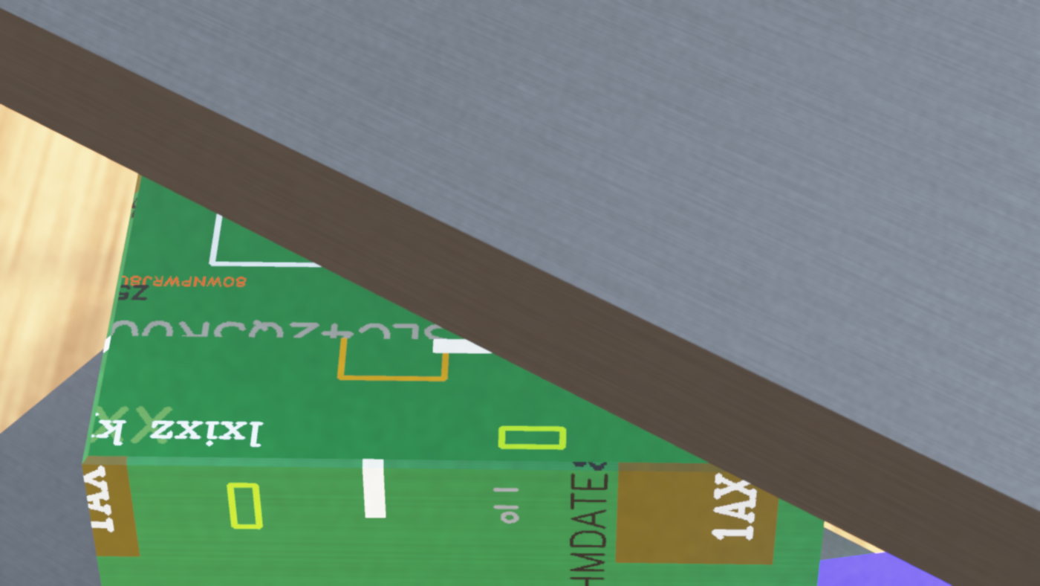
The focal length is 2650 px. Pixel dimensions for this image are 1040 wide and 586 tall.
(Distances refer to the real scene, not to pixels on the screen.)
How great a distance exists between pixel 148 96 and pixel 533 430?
0.107 m

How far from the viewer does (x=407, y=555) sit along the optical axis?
1.181ft

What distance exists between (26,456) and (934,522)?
1.274 feet

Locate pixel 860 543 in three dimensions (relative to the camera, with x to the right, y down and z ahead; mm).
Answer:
(75, 55, 584)

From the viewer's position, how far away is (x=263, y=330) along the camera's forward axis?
0.367 metres

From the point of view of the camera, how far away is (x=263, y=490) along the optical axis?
35.2cm

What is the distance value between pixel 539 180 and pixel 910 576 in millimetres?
278

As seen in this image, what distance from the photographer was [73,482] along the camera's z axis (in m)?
0.580

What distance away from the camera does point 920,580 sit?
507 millimetres

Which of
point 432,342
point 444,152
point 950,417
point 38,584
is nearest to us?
point 950,417

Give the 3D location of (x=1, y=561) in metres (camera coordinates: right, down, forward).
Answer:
(-0.110, 0.057, 0.562)

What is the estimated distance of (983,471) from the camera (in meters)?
0.219

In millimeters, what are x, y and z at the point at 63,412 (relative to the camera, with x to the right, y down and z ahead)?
(-102, 27, 595)

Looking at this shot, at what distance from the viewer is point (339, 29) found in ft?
0.867

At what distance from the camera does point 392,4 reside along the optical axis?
0.267 metres

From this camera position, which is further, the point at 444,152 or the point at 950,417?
the point at 444,152

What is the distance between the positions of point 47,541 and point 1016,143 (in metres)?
0.355

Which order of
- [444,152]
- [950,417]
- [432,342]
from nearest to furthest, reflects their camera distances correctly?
[950,417]
[444,152]
[432,342]

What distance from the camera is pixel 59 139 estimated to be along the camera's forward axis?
0.688 metres

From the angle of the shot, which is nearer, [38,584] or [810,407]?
[810,407]

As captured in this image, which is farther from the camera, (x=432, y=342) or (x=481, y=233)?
(x=432, y=342)

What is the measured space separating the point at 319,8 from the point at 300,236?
25 mm

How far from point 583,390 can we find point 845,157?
3.3cm
